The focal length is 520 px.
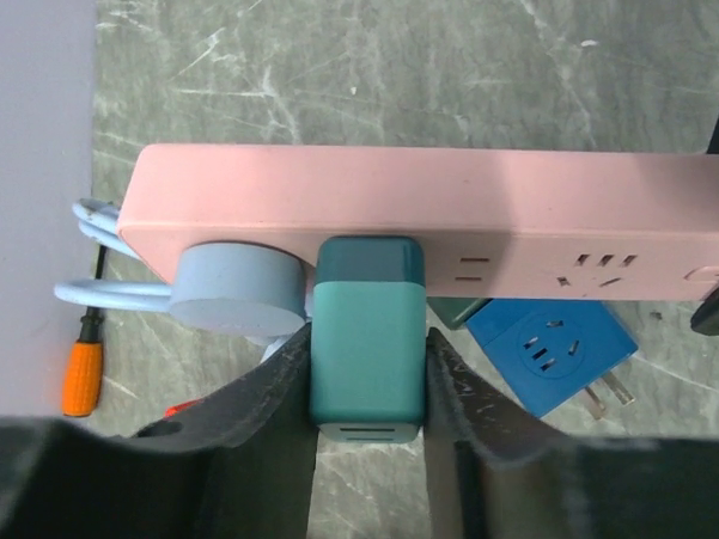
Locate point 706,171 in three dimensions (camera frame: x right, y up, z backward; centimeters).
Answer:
(9.1, 2.6, -12.8)

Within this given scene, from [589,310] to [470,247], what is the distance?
126 millimetres

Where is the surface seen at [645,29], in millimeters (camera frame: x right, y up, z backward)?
(158, 133, -274)

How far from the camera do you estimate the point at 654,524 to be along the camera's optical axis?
0.030m

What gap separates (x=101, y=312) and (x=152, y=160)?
38.2 cm

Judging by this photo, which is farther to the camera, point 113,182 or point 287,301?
point 113,182

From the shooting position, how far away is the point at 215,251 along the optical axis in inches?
5.34

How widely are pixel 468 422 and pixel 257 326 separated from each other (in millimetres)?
83

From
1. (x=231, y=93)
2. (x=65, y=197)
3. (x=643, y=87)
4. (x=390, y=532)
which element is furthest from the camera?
(x=65, y=197)

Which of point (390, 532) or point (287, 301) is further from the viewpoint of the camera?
point (390, 532)

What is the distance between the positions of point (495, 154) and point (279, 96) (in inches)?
11.48

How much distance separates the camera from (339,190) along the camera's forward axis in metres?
0.133

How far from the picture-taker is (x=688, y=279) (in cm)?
14.2

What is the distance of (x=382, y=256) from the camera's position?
126 millimetres

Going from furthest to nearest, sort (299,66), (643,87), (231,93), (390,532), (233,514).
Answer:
(231,93) → (299,66) → (390,532) → (643,87) → (233,514)

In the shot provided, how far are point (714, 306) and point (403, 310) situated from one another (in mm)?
102

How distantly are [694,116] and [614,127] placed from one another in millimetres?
40

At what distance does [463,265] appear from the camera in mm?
142

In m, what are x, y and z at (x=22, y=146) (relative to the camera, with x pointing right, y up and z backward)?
(-0.274, 0.100, -0.439)

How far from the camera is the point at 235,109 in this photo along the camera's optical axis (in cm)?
41.0

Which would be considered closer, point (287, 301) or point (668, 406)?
point (287, 301)

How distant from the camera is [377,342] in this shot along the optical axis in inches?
4.65

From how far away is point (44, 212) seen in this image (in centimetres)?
45.4
